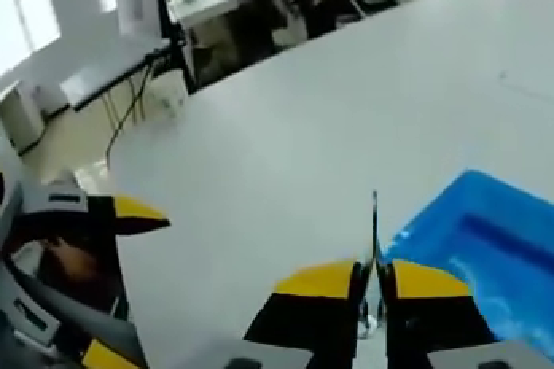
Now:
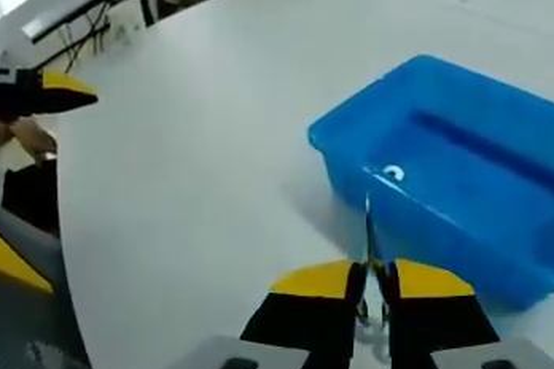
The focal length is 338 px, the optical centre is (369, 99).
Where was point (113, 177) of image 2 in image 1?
[180, 270]
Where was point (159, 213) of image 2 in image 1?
[234, 311]
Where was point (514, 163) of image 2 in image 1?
[550, 263]
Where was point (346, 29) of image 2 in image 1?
[391, 114]
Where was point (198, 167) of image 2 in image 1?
[265, 268]
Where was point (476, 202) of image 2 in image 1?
[515, 302]
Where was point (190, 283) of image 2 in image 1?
out of view
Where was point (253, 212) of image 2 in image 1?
hidden
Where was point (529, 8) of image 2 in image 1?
out of view
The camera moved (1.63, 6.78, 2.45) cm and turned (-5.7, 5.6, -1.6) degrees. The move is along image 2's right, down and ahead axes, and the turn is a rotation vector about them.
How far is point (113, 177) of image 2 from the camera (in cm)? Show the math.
Same point in image 1: (180, 270)
Lens distortion: too large to triangulate
Estimated depth ≈ 24.2 cm
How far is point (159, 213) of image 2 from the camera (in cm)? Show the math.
Same point in image 1: (234, 311)
Lens distortion: too large to triangulate
Estimated depth ≈ 21.1 cm
